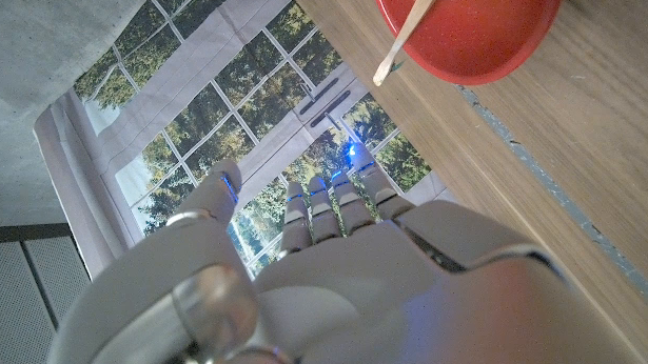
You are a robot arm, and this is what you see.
which is deeper the spot at (282,154) or the spot at (372,48)
Answer:
the spot at (282,154)
If I'm looking through this camera, how far away is the spot at (394,86) (cm)?
Answer:
44.3 cm
What is the depth value of the spot at (188,187) (cm)?
Answer:
62.9 cm
Depth reading at the spot at (388,158) (cm)?
Answer:
55.5 cm
please estimate depth for the spot at (164,58)
Measure in cm.
Answer:
69.3 cm
